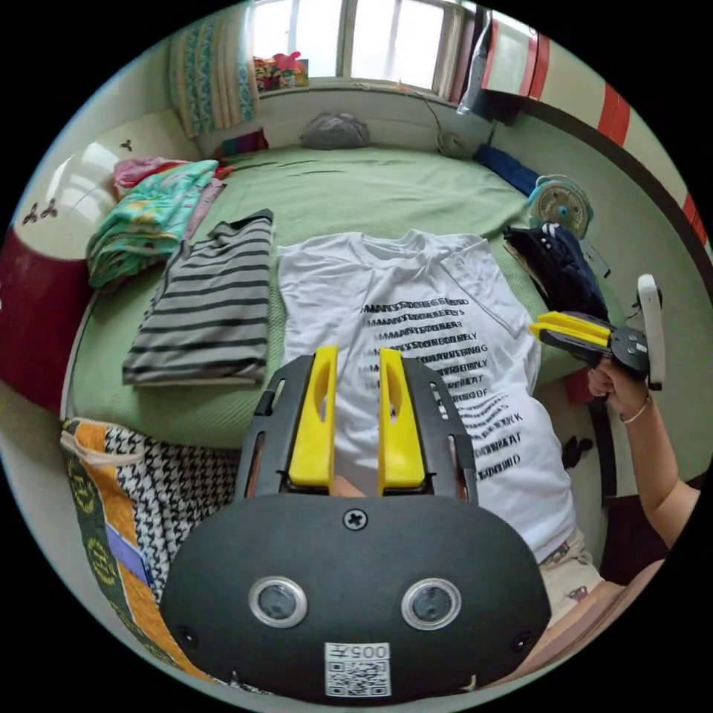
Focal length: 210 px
The distance between the lens and the spot at column 212, row 211 is 18.7 in.
The spot at column 471, row 281 is more remote from the camera than the spot at column 284, row 499 by 12.8 in.
The picture puts the spot at column 315, row 342 at a depth of 12.1 in.
Relative to the camera, the spot at column 220, row 252 sits at a depth of 12.6 in.
Looking through the camera, the spot at column 353, row 297 is about 13.2 in away.
